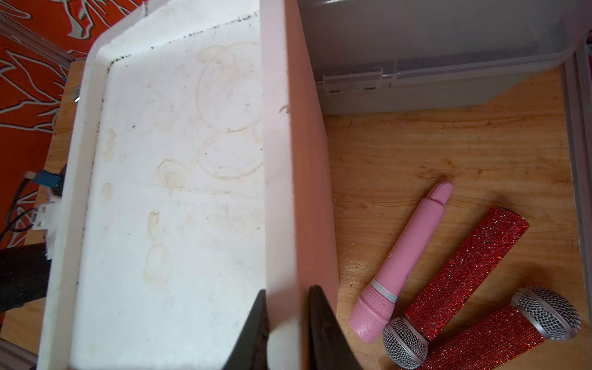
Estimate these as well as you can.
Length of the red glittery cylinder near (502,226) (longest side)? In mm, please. 183mm
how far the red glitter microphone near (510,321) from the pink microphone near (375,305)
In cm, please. 15.4cm
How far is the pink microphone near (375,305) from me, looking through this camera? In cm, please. 27.9cm
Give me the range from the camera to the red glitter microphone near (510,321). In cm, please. 24.9cm
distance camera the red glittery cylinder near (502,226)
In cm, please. 26.0cm
